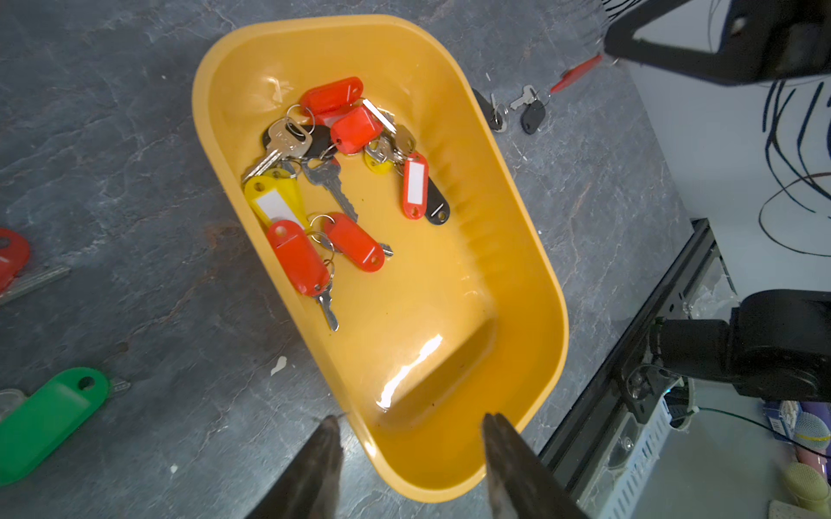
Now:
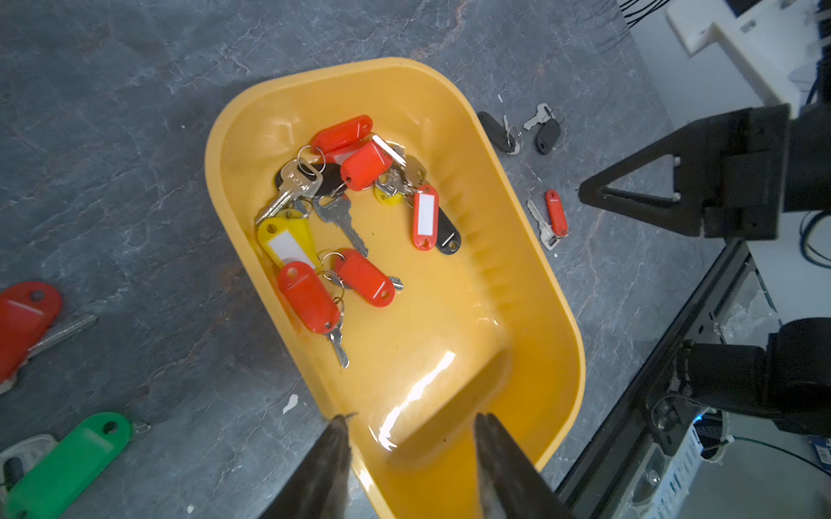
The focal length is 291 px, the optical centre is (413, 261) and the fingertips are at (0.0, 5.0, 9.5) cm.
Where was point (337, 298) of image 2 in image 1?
[327, 260]
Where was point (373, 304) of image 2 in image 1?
[363, 269]
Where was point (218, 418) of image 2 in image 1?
[203, 378]
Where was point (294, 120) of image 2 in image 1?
[282, 78]
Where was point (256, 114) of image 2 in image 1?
[245, 60]
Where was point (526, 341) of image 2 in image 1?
[511, 310]
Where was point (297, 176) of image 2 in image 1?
[285, 135]
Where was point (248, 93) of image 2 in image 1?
[237, 34]
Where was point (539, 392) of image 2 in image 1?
[524, 357]
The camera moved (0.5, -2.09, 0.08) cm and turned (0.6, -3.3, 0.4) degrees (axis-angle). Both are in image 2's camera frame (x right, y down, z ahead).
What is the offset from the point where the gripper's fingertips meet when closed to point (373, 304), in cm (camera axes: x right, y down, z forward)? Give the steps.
Match in image 1: (363, 269)
Lens distortion: small, but non-square pixels can throw off triangulation
Depth by eye ≈ 20.5 cm
Right of the camera ≈ -2.8 cm
Down from the camera ≈ 2.8 cm
From the fingertips = (right, down, depth) − fingertips = (-2.8, 2.8, 20.5) − (0.0, 5.0, 9.5) = (-2.8, -2.2, 11.0) cm
Would the fingertips close on that exact spot? no
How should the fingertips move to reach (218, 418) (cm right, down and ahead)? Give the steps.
Match in image 1: (203, 378)
Lens distortion: small, but non-square pixels can throw off triangulation
Depth by eye ≈ 16.6 cm
Right of the camera ≈ -11.1 cm
Down from the camera ≈ 8.4 cm
From the fingertips = (right, down, depth) − fingertips = (-11.1, 8.4, 16.6) − (0.0, 5.0, 9.5) = (-11.1, 3.4, 7.1) cm
Would the fingertips close on that exact spot? no
